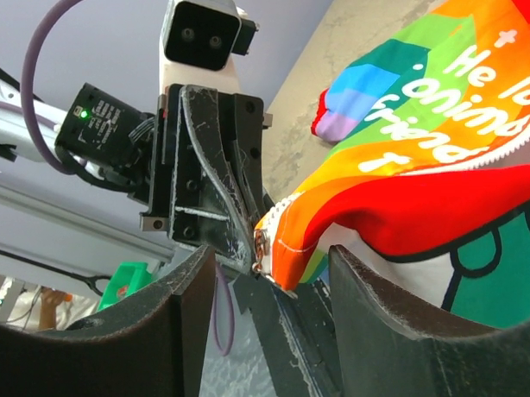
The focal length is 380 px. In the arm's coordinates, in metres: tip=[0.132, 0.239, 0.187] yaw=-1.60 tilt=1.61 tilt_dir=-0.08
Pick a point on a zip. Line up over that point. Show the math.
Zip: at (264, 235)
Where the gripper would land: (504, 349)
Offset right in the picture ≈ -0.012 m
Offset up in the picture ≈ 0.018 m
Picture right, in the arm's axes = (cos(yaw), sin(yaw)) = (cos(-1.60), sin(-1.60)) = (-0.029, -1.000)
Picture up, in the arm's axes = (-sin(yaw), cos(yaw)) = (1.000, -0.029)
Move = offset right × picture right + offset up × picture up = -0.012 × (-0.029, -1.000) + 0.018 × (1.000, -0.029) = (0.018, 0.011) m
New position = tip + move = (0.132, 0.239) + (0.018, 0.011) = (0.150, 0.250) m
Length of the move = √(0.018² + 0.011²) = 0.021 m
Lined up before the move (within 0.02 m)? 0.021 ≥ 0.02, so no
